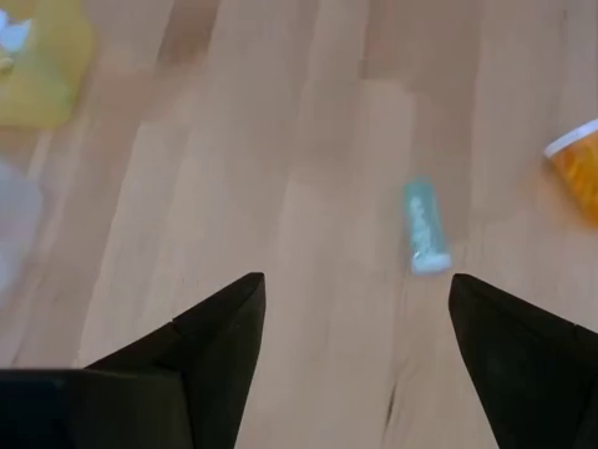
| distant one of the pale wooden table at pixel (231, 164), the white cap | the pale wooden table |
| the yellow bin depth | 33.0 cm |
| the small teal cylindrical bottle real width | 2.4 cm |
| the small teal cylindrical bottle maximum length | 7.3 cm |
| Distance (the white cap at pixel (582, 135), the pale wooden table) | 25.6 cm |
